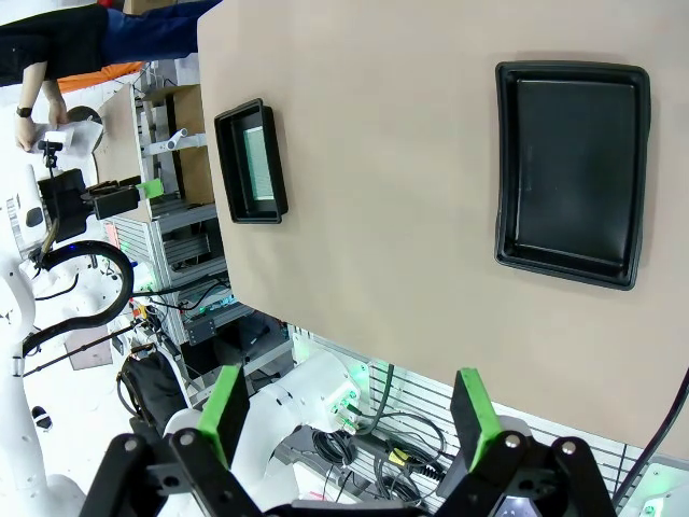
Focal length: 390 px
depth separation the spot at pixel (292, 183) to the spot at pixel (126, 381)	108.6 centimeters
the spot at pixel (532, 264) depth from viewpoint	33.1 centimeters
the spot at pixel (148, 186) depth estimate	46.4 centimeters
measured depth of the spot at pixel (280, 220)	56.4 centimeters
